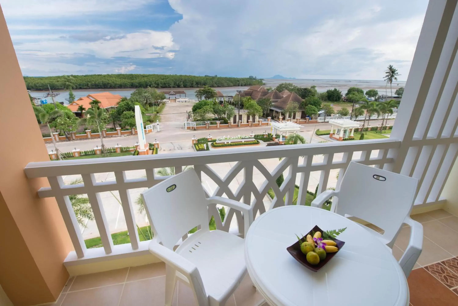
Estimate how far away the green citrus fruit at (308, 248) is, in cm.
82.6
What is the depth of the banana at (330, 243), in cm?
85.9
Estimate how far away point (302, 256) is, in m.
0.830
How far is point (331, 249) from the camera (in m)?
0.830
